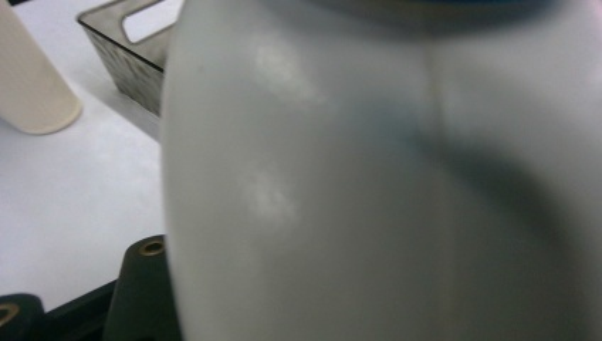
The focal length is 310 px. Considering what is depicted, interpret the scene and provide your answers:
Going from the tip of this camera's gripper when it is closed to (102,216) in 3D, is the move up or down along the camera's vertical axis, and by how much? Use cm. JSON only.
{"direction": "down", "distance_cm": 3.0}

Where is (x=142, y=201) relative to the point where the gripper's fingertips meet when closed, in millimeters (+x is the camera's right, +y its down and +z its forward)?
(-136, 18, 136)

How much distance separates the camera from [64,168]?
0.862 feet

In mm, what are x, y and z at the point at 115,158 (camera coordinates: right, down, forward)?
(-163, -10, 271)

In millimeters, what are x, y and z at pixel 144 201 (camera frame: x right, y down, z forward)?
(-126, 25, 248)

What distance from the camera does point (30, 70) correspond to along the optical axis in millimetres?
245

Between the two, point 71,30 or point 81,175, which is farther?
point 71,30

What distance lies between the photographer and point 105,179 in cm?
25.8

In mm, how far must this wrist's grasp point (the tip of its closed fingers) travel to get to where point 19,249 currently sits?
244

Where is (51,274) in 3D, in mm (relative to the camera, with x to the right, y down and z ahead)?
(-172, 73, 212)

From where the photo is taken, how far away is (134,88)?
11.33 inches

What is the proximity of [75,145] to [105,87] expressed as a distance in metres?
0.081

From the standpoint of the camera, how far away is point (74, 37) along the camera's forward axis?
0.373 m

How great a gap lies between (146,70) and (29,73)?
3.85 inches

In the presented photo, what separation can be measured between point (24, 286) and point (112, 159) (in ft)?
0.360

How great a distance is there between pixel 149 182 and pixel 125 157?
0.039 meters

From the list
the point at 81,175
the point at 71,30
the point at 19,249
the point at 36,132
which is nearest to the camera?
the point at 19,249

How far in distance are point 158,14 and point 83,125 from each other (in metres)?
0.202

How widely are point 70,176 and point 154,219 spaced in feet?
0.290

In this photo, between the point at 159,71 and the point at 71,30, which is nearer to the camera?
the point at 159,71

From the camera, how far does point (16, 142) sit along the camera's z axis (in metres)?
0.277

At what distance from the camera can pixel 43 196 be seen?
247 mm

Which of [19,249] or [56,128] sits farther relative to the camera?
[56,128]

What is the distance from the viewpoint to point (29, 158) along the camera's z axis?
0.267m

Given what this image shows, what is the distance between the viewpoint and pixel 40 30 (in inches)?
14.84

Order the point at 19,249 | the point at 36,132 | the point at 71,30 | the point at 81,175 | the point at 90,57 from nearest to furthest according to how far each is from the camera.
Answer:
the point at 19,249
the point at 81,175
the point at 36,132
the point at 90,57
the point at 71,30
